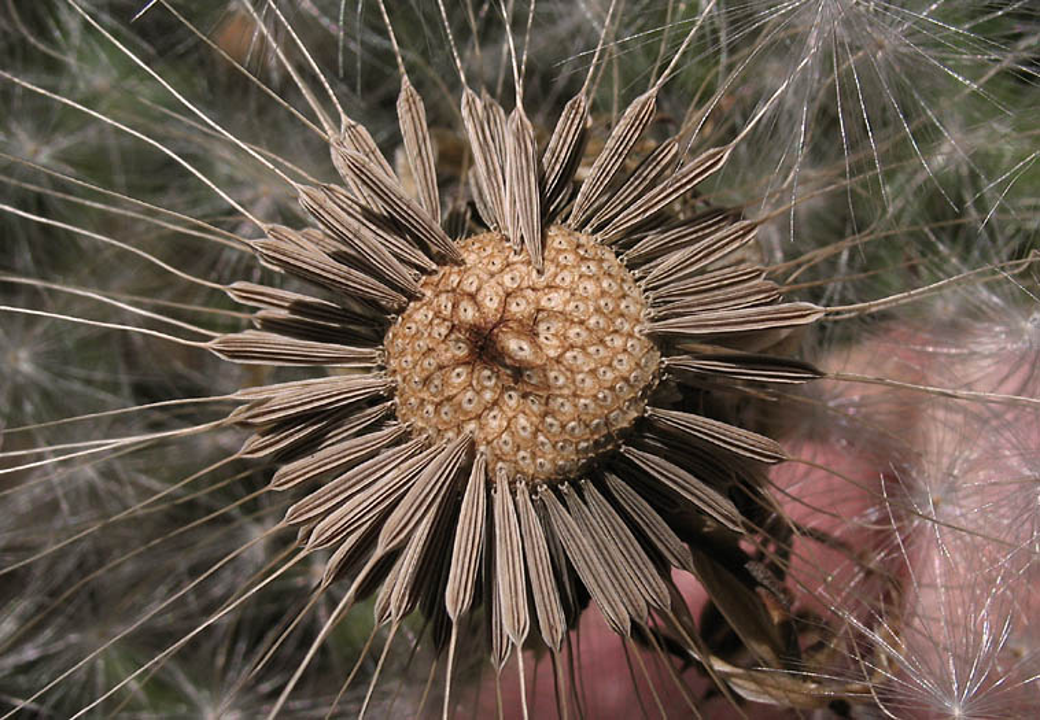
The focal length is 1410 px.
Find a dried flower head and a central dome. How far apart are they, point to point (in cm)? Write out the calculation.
Dried flower head: at (512, 377), depth ≈ 5.1 cm
Central dome: at (524, 354), depth ≈ 5.1 cm
Offset across the image ≈ 0.1 cm
Depth offset = 5.1 − 5.1 = 0.0 cm
Straight-line distance = √(offset across the image² + depth offset²) = √(0.1² + 0.0²) = 0.1 cm
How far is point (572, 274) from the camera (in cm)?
5.2
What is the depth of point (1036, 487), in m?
0.064
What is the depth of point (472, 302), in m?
0.052
